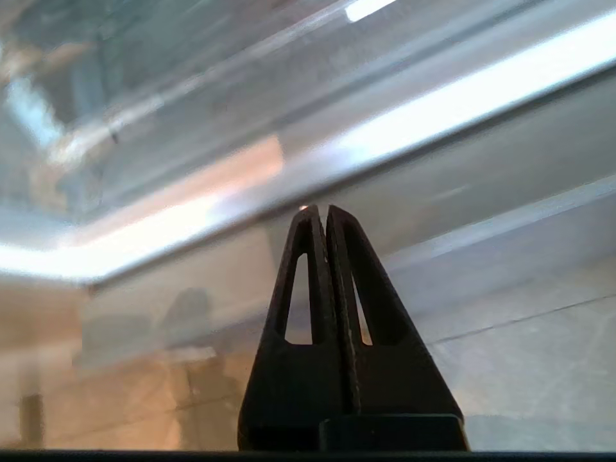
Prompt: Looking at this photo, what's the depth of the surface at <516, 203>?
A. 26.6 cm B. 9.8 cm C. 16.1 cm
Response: A

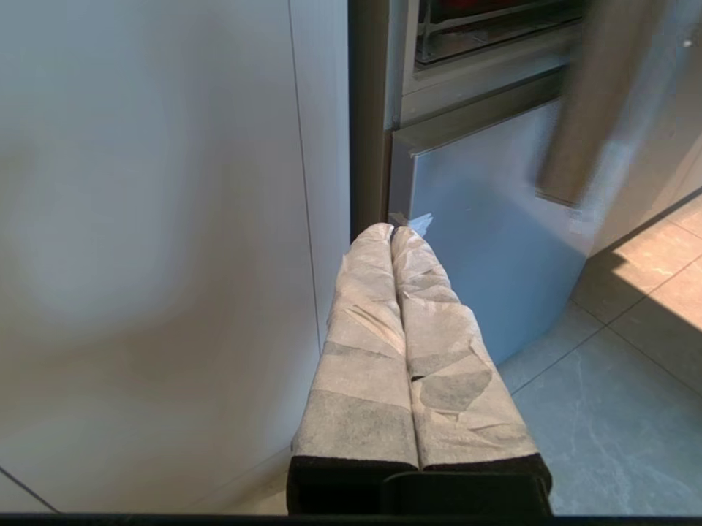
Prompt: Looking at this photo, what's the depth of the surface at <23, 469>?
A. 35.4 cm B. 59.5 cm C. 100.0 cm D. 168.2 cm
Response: B

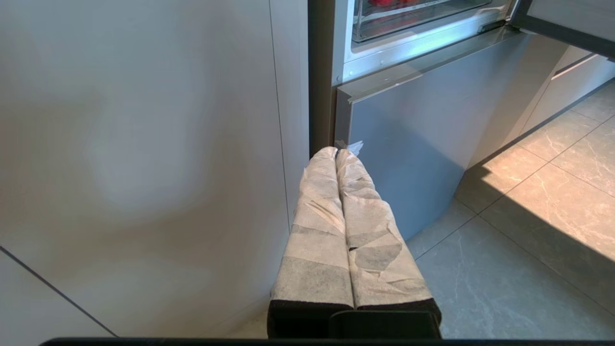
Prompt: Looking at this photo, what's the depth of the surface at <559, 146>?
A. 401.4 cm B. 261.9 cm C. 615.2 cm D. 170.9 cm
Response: D

